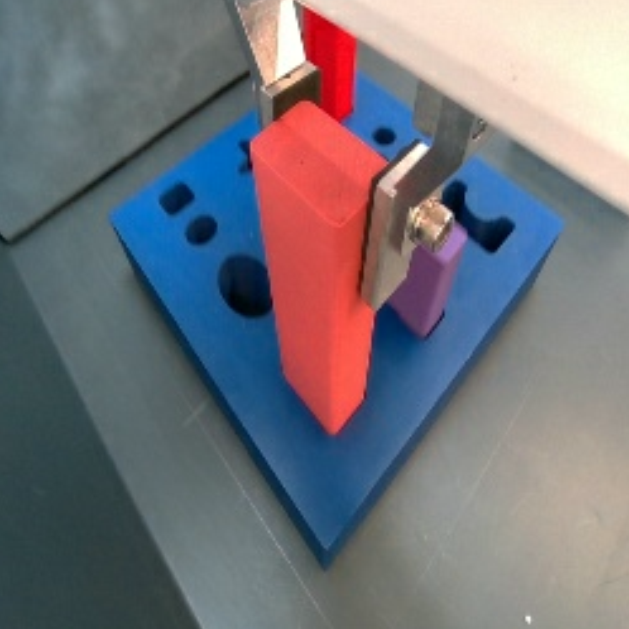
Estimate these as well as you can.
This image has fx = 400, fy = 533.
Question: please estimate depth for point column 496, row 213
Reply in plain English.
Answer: 27.8cm, roughly.

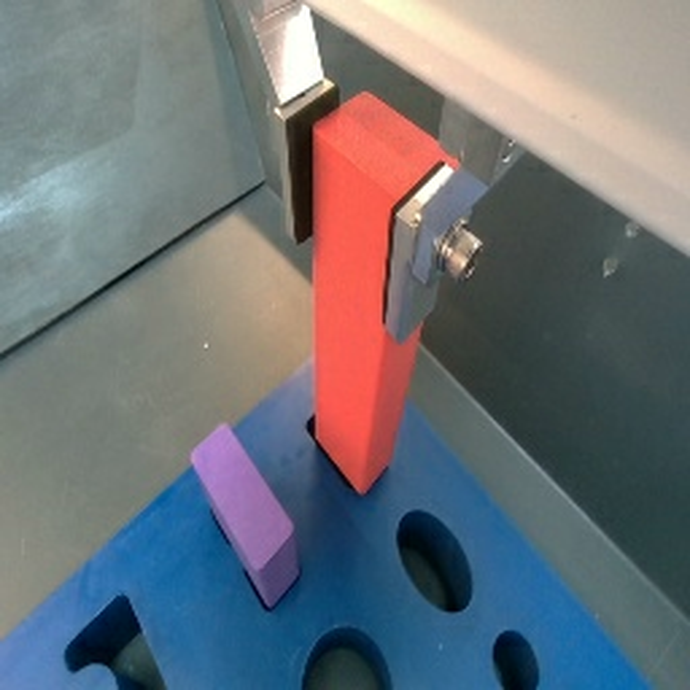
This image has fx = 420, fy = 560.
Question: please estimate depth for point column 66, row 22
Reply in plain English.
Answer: 35.0cm, roughly.

